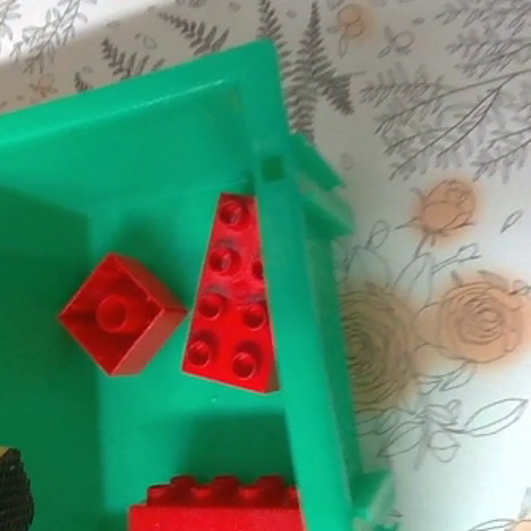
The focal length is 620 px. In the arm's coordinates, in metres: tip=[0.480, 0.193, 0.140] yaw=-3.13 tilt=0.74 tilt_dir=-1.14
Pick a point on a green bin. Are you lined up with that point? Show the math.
Green bin: pixel (2, 253)
Spot straight below the gripper: (410, 418)
Offset right in the image ≈ -0.124 m
Offset up in the image ≈ 0.056 m
Image right, in the arm's axes = (cos(yaw), sin(yaw)) = (cos(-3.13), sin(-3.13)) = (-1.000, -0.012)
Image up, in the arm's axes = (-sin(yaw), cos(yaw)) = (0.012, -1.000)
Move = offset right * image right + offset up * image up = -0.124 * (-1.000, -0.012) + 0.056 * (0.012, -1.000) = (0.125, -0.055) m
Target = tip + move = (0.480, 0.193) + (0.125, -0.055) = (0.605, 0.138) m
Distance to move = sqrt(0.125^2 + (-0.055)^2) = 0.137 m
Lined up (within 0.02 m)? 0.137 >= 0.02, so no
